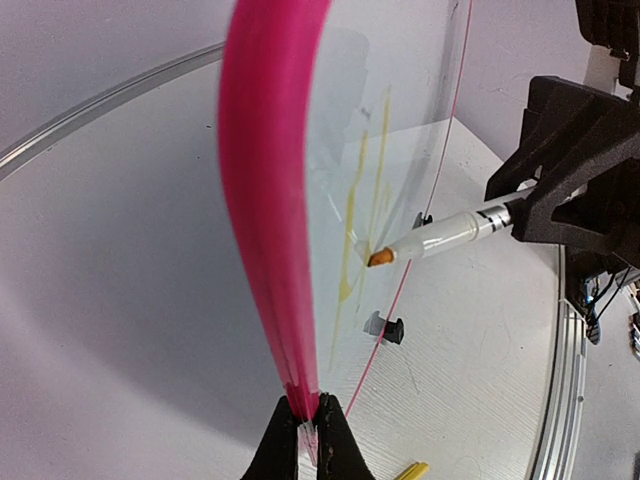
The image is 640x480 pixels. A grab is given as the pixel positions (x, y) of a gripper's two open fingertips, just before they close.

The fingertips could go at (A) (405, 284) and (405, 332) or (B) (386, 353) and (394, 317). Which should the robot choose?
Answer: B

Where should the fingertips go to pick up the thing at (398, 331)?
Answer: [[379, 314], [398, 355]]

